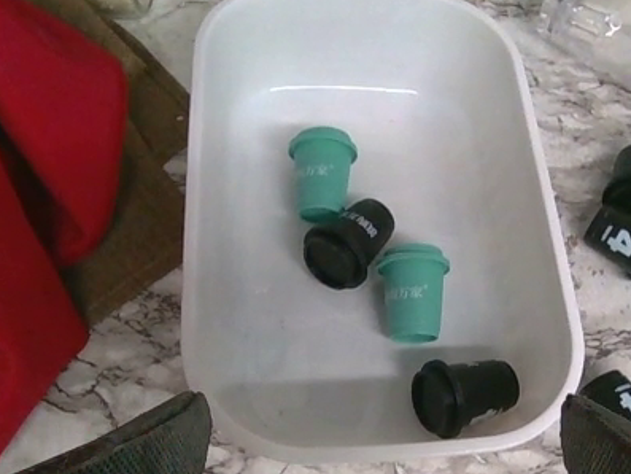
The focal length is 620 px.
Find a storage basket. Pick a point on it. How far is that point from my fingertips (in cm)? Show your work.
Where the fingertips would meet: pixel (362, 406), depth: about 15.0 cm
Storage basket: pixel (547, 252), depth: about 27.9 cm
Ahead = object depth - fingertip depth = 27.9 - 15.0 = 12.9 cm
Right of the fingertips: about 7.7 cm
Down from the fingertips: about -5.4 cm
Total distance = sqrt(ahead^2 + right^2 + down^2) = sqrt(12.9^2 + 7.7^2 + (-5.4)^2) = 16.0 cm
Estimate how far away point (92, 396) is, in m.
0.285
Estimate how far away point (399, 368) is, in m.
0.309
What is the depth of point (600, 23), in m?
0.405
